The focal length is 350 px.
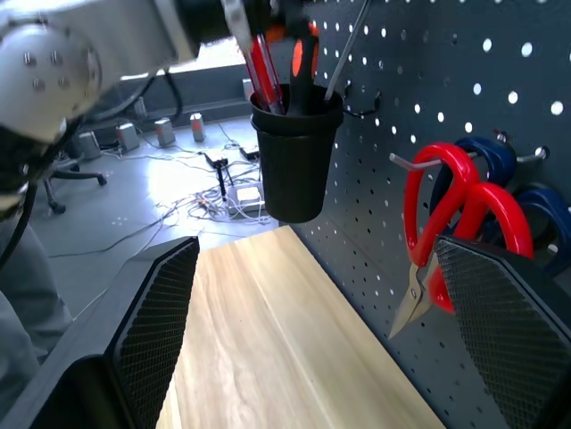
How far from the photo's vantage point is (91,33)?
18.3 centimetres

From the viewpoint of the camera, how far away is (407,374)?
0.382 m

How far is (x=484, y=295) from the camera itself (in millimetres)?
81

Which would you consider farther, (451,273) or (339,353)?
(339,353)

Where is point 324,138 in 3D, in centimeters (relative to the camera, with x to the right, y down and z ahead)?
(3.5, -6.2, 28.8)

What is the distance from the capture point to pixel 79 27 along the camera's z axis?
18.0 cm

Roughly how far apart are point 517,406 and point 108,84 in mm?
229

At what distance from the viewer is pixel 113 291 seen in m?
0.069

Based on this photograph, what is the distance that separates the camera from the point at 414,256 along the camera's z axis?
0.692 ft

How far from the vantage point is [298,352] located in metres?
0.415

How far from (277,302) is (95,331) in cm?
43.8

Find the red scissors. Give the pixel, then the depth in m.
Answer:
(470, 214), 0.161 m

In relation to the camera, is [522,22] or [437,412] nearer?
[522,22]

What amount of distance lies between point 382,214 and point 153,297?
11.64 inches

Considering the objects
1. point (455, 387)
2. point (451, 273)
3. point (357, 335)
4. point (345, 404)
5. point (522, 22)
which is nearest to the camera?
point (451, 273)

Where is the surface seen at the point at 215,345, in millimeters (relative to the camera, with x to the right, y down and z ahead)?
(-81, 161, 432)

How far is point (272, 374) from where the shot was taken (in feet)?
1.290

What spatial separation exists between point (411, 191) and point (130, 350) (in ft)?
0.609
